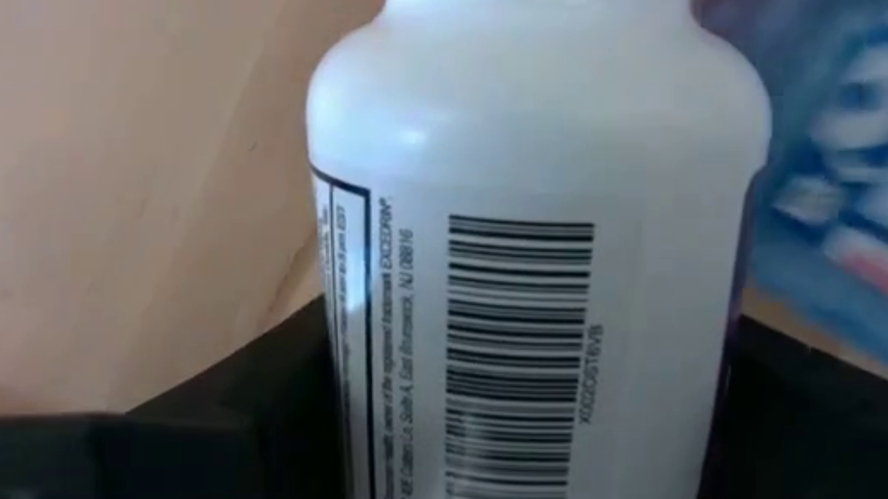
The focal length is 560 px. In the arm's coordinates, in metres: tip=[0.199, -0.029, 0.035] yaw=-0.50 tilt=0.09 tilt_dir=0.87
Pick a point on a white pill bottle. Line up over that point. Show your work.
White pill bottle: pixel (540, 199)
Where the gripper would land: (510, 301)
Gap right in the image ≈ -0.002 m
Gap up in the image ≈ 0.032 m
Image right, in the arm's axes = (cos(yaw), sin(yaw)) = (cos(-0.50), sin(-0.50)) = (0.878, -0.479)
Image up, in the arm's axes = (-sin(yaw), cos(yaw)) = (0.479, 0.878)
Move = gap right × image right + gap up × image up = -0.002 × (0.878, -0.479) + 0.032 × (0.479, 0.878) = (0.014, 0.029) m
Target = tip + move = (0.199, -0.029) + (0.014, 0.029) = (0.213, 0.000) m
Distance to move = √(0.014² + 0.029²) = 0.032 m
Lined up to begin with (within 0.02 m)? 0.032 ≥ 0.02, so no
